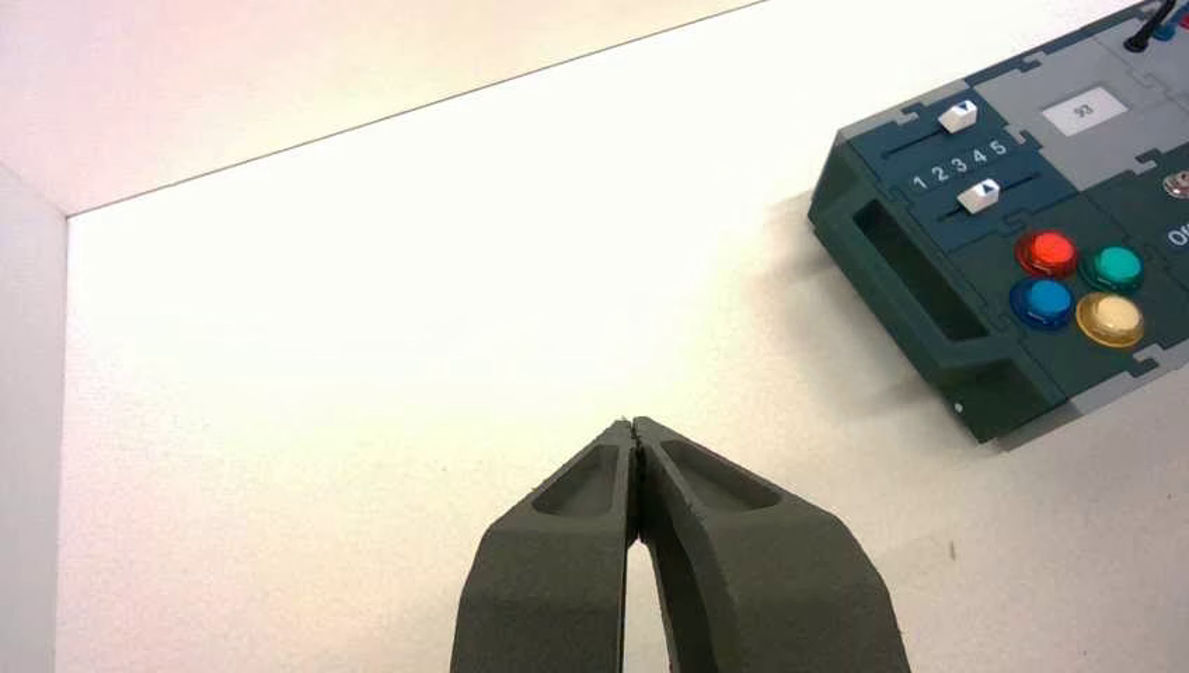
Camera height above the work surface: 40.7 centimeters
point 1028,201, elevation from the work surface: 8.6 centimeters
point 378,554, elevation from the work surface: 0.0 centimeters
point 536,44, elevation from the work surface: 2.6 centimeters
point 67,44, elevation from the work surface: 13.7 centimeters
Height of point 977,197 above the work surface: 9.8 centimeters
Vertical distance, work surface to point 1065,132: 8.5 centimeters
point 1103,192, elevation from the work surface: 8.5 centimeters
